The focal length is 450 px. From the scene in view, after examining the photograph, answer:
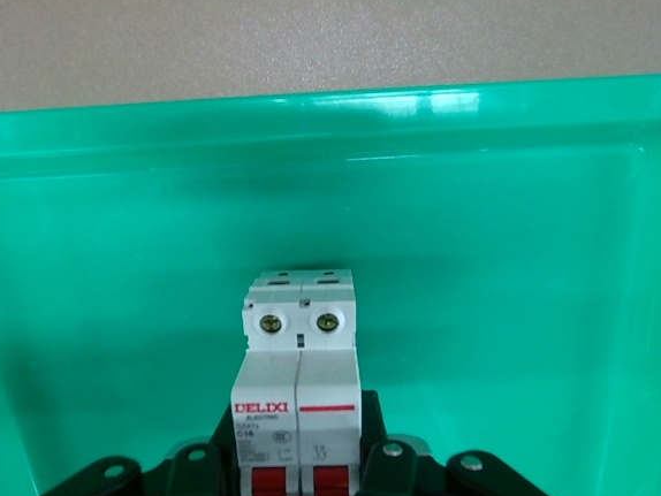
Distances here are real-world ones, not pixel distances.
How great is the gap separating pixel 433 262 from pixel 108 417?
0.546ft

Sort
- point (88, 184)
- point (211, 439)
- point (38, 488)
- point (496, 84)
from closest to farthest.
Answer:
point (211, 439) < point (496, 84) < point (88, 184) < point (38, 488)

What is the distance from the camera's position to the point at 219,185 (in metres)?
0.176

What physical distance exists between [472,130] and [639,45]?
73 millimetres

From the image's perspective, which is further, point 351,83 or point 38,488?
point 38,488

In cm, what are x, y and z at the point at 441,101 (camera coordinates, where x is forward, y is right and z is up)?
(15.3, 3.8, 5.0)

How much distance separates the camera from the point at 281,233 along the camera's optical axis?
18.3 centimetres

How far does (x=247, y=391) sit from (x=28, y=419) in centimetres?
14.8

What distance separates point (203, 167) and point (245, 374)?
0.084 m

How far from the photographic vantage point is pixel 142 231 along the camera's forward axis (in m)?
0.182

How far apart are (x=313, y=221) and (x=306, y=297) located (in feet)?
0.140

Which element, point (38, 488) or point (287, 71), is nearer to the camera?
point (287, 71)

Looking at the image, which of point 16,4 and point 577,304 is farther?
point 577,304

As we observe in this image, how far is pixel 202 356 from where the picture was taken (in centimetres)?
19.9

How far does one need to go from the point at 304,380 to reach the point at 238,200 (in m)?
0.080

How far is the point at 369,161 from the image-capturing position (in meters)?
0.175

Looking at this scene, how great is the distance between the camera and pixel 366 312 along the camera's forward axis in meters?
0.194

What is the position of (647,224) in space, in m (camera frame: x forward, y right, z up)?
(0.181, 0.131, 0.009)

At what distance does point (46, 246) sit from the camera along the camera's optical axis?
18.3 centimetres

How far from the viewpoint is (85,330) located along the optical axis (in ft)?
0.638

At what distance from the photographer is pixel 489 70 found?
0.549ft

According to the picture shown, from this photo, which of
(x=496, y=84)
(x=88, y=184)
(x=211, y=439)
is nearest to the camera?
(x=211, y=439)

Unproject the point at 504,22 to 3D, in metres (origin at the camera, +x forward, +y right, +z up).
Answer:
(0.162, 0.064, 0.083)
